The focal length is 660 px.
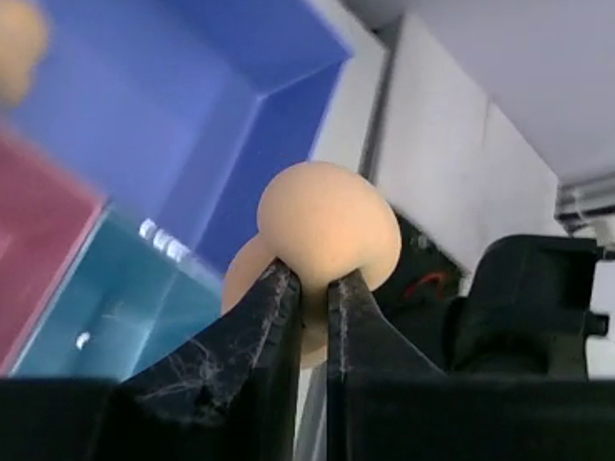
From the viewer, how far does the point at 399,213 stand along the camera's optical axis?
18.39 inches

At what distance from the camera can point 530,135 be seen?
651 mm

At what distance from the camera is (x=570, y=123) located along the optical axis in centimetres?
62.4

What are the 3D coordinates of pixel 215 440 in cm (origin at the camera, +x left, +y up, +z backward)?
(0.7, -1.5, -4.8)

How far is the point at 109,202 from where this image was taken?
0.780 ft

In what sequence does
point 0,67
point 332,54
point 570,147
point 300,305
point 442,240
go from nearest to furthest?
1. point 300,305
2. point 0,67
3. point 332,54
4. point 442,240
5. point 570,147

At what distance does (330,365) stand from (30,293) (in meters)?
0.168

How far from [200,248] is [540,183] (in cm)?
44.1

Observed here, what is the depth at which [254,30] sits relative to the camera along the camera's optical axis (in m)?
0.365

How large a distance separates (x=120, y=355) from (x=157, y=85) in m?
0.142

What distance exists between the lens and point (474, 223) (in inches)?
21.65

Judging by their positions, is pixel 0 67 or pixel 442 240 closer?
pixel 0 67

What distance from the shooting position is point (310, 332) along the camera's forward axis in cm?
12.9

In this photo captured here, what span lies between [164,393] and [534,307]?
0.919 ft

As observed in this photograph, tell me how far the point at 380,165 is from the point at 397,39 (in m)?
0.131

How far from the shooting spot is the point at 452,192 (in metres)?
0.536

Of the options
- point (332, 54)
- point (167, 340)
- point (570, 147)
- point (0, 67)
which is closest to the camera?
point (0, 67)

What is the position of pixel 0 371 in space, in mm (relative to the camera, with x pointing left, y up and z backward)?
(91, -42, -201)

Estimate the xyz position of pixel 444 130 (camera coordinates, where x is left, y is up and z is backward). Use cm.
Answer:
(-11.6, 8.5, -54.9)

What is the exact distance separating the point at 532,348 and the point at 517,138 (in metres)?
0.374

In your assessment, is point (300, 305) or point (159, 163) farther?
point (159, 163)

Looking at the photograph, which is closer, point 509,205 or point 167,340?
point 167,340

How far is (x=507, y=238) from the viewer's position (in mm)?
361
